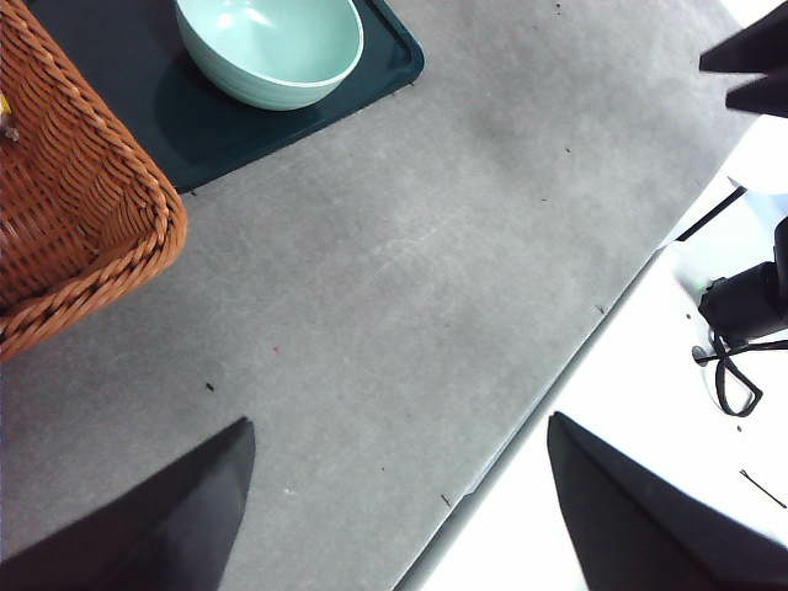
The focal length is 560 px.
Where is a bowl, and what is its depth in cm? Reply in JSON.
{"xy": [272, 51], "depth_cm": 41.4}
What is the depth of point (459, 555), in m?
0.34
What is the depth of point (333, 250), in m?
0.38
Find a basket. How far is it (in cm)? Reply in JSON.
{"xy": [73, 222], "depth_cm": 30.2}
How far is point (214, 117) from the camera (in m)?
0.37
